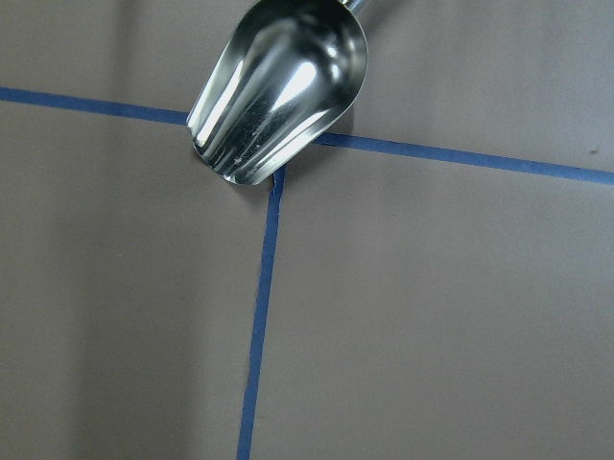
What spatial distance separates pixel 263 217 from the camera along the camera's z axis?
35.0 centimetres

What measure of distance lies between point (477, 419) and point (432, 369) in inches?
2.27

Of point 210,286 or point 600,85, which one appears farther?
point 600,85

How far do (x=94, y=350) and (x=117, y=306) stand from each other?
0.125 feet

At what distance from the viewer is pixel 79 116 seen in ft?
1.107

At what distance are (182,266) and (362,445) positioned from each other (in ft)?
0.668

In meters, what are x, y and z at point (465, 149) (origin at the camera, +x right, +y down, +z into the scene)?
(0.129, -0.064, 0.363)

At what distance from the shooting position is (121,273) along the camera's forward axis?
0.342m

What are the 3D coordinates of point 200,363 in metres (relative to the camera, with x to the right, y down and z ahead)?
(-0.085, 0.106, 0.348)

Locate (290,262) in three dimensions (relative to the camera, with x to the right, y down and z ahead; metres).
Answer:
(-0.014, 0.027, 0.353)

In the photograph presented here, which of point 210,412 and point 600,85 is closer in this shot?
point 210,412

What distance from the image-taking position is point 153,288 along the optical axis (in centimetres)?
34.4

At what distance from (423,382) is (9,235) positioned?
344mm

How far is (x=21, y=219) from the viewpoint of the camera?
1.099 feet

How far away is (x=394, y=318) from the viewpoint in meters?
0.360

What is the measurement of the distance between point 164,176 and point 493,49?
28.5 cm

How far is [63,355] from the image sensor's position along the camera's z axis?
33.9 centimetres

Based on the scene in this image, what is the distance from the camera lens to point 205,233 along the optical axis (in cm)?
34.7

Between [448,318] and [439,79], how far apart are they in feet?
0.642

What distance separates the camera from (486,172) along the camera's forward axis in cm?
36.5
